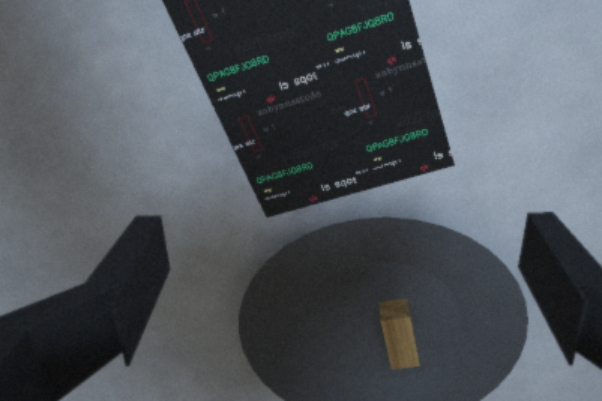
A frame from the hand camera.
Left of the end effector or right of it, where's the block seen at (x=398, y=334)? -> right
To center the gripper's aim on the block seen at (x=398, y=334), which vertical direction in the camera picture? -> down
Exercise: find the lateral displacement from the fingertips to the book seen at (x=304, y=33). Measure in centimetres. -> left: 1.5 cm
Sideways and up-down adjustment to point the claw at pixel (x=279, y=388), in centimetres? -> left: 3.9 cm, then down: 28.3 cm
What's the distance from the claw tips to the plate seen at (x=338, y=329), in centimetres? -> 30.3 cm
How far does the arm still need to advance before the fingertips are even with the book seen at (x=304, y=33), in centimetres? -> 16.4 cm
